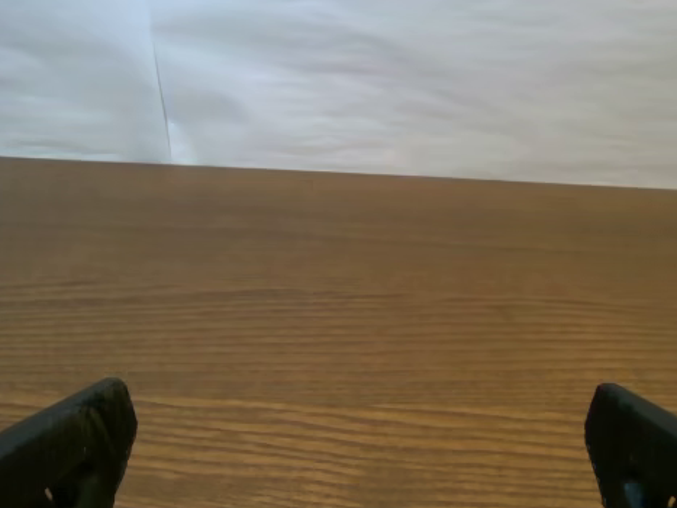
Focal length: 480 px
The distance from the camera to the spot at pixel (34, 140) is 0.637 meters.
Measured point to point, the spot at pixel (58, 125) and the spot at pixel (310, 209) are 0.354 meters apart.
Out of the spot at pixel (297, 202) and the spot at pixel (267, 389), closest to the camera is the spot at pixel (267, 389).
